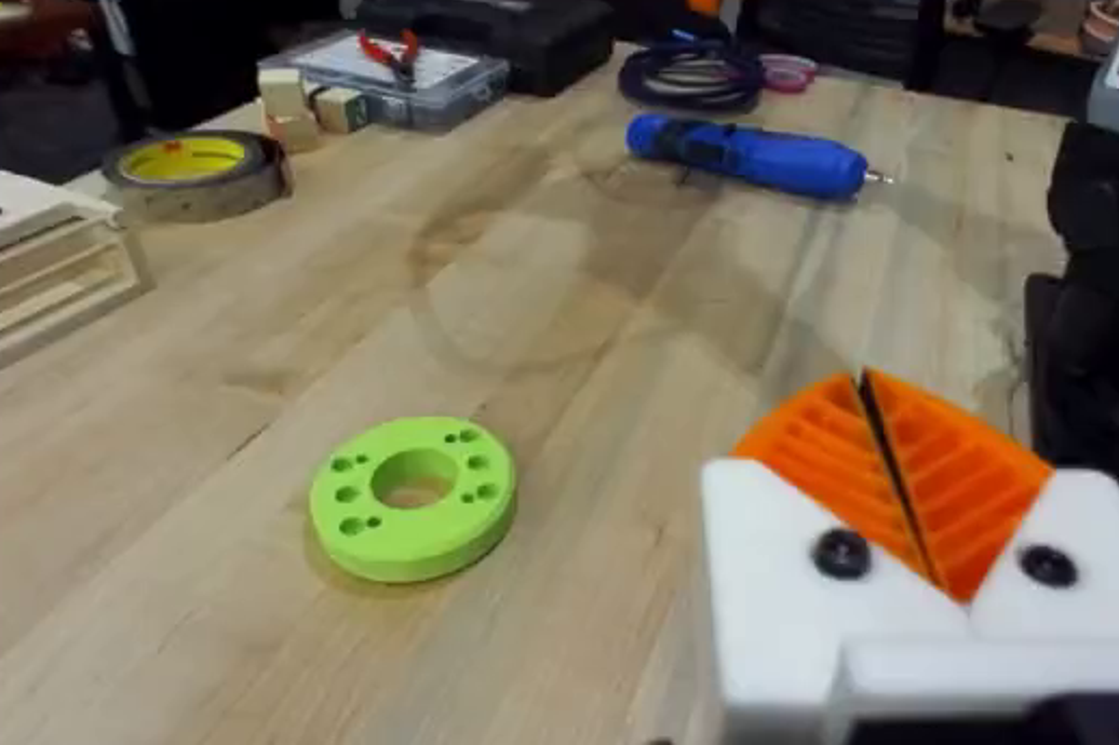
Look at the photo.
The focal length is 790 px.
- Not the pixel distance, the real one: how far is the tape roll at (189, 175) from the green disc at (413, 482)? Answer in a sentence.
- Going straight from the tape roll at (189, 175) to the green disc at (413, 482) covers 37.4 cm.
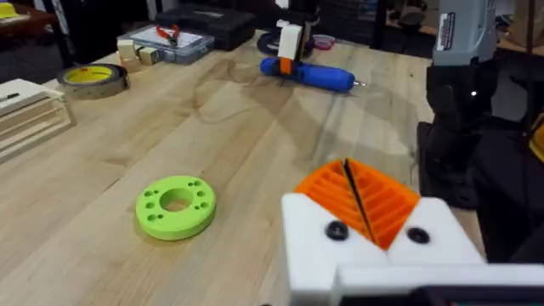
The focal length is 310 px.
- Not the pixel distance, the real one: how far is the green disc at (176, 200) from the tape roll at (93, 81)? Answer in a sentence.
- Going straight from the green disc at (176, 200) to the tape roll at (93, 81) covers 37.0 cm.
